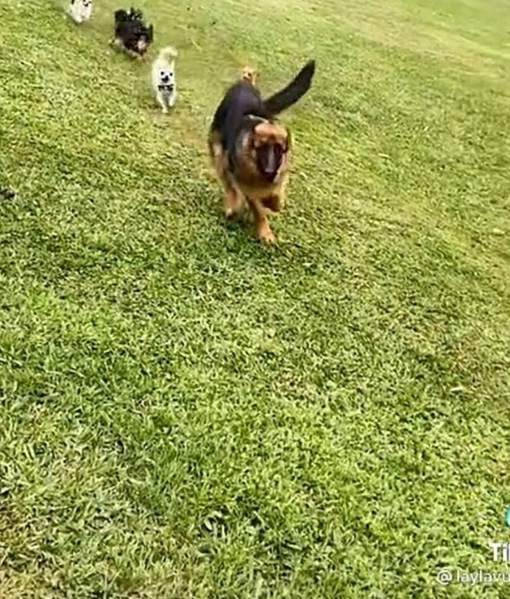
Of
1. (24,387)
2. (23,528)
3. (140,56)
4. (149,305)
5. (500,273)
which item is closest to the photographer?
(23,528)

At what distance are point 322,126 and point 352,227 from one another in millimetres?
1058

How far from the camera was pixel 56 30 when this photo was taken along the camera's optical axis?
4103 millimetres

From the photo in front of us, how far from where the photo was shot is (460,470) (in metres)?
2.02

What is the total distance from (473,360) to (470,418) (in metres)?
0.31

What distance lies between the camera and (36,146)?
295cm

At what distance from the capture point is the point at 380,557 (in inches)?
67.4

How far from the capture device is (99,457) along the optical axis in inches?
69.7

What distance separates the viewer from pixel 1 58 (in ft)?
11.7

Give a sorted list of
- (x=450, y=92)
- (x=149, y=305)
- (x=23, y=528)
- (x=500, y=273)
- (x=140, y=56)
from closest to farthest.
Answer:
(x=23, y=528), (x=149, y=305), (x=500, y=273), (x=140, y=56), (x=450, y=92)

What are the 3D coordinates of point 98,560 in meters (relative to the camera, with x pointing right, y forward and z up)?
(-0.32, 1.55, -0.53)

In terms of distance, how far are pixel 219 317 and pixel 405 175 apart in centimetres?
166

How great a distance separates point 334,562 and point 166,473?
43 cm

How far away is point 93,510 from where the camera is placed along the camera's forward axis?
1.65 m

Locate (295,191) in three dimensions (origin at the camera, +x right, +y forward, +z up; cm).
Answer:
(17, 319, 45)

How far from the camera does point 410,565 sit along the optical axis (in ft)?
5.62

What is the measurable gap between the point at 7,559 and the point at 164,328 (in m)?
0.87

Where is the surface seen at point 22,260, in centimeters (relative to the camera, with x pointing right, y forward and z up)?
(-71, 234, 12)

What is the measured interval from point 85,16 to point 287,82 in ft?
3.85

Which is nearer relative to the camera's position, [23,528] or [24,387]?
[23,528]

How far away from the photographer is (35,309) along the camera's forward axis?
215cm

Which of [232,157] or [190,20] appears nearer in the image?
[232,157]

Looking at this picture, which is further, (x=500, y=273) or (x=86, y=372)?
(x=500, y=273)
